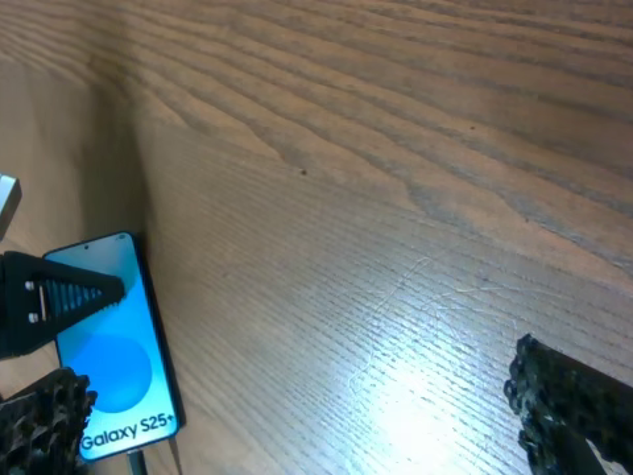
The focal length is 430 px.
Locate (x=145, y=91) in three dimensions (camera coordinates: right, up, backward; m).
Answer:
(-0.130, 0.111, -0.314)

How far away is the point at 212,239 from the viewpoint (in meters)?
0.283

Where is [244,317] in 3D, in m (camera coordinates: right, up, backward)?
(-0.046, -0.051, -0.270)

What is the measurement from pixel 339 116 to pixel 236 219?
92 millimetres

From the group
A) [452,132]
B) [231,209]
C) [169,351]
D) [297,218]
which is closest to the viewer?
[452,132]

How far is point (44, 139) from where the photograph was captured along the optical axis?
1.313ft

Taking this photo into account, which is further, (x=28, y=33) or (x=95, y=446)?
(x=28, y=33)

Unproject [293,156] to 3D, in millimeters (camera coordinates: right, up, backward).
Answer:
(-14, 47, -246)

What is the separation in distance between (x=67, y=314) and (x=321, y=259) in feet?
0.604

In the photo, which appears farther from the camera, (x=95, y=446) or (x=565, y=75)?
(x=95, y=446)

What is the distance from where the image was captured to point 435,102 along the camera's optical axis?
0.204 m

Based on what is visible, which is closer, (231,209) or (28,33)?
(231,209)

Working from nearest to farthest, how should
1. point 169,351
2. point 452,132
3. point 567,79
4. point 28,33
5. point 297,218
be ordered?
point 567,79 < point 452,132 < point 297,218 < point 169,351 < point 28,33

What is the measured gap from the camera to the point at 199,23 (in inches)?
11.11

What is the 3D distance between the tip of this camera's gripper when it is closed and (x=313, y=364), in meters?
0.154

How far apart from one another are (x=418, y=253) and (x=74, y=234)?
0.319 m

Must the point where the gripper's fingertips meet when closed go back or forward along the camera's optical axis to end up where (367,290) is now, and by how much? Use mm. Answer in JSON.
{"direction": "forward", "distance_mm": 131}

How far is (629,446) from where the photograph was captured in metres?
0.068

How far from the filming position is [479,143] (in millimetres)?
194

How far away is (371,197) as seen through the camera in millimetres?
222

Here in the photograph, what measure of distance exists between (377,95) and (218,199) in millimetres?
122

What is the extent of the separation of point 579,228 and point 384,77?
11.1 cm

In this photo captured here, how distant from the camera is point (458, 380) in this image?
0.666 ft

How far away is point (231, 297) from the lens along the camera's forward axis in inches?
10.86

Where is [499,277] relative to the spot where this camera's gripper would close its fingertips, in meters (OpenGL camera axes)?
(0.087, 0.017, -0.098)

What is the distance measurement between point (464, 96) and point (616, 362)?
0.404ft

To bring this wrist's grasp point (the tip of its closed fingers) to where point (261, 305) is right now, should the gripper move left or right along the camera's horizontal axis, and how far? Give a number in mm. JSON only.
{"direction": "left", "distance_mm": 26}
